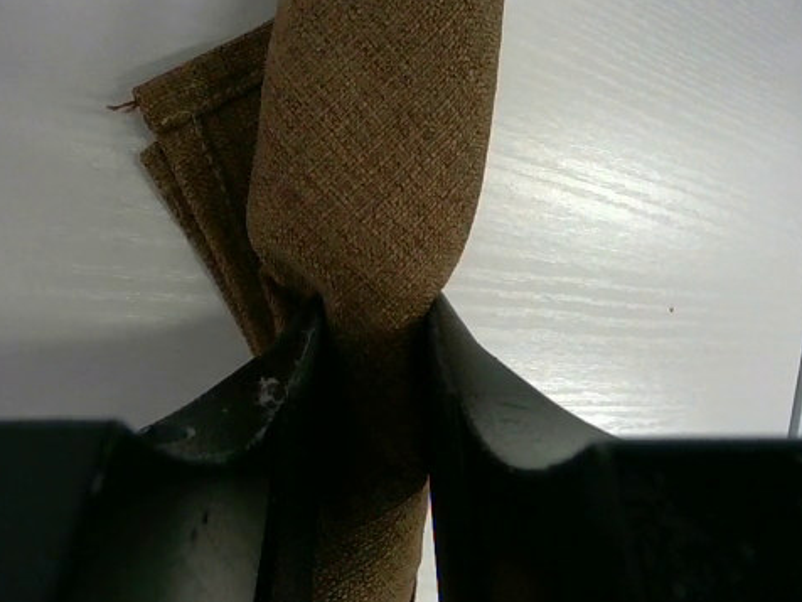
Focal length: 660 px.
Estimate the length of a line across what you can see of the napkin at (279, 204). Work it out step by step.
Physical size ≈ 6.3 cm
Edges: (159, 190), (468, 227)
Apparent size = √((468 − 159)² + (227 − 190)²) = 311 px
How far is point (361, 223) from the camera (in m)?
0.12
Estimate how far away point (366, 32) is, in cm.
11.9
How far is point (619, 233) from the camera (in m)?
0.21
